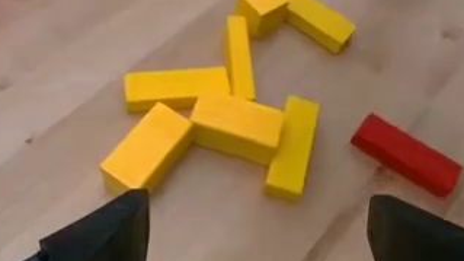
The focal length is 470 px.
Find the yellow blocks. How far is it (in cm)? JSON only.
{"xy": [226, 120], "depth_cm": 31.5}
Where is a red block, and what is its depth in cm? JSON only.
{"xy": [408, 155], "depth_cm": 33.3}
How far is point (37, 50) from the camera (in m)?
0.359
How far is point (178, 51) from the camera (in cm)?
37.3
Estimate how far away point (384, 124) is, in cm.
34.4
